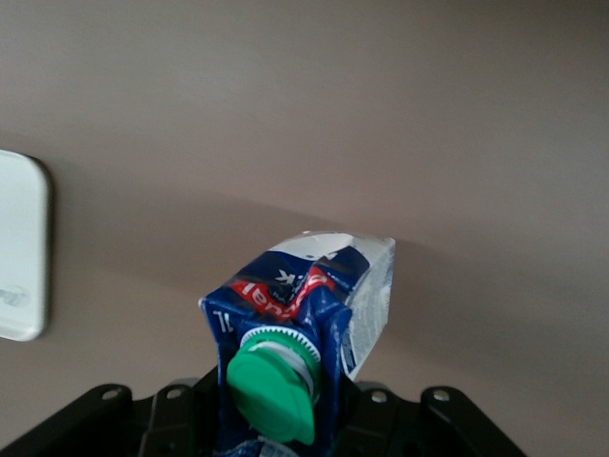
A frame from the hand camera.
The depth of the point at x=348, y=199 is 0.354 m.
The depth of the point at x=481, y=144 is 0.328 m.
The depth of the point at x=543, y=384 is 0.363 m.
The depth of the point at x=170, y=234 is 0.387 m.
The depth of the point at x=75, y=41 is 0.360 m.
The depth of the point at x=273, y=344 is 0.109 m.
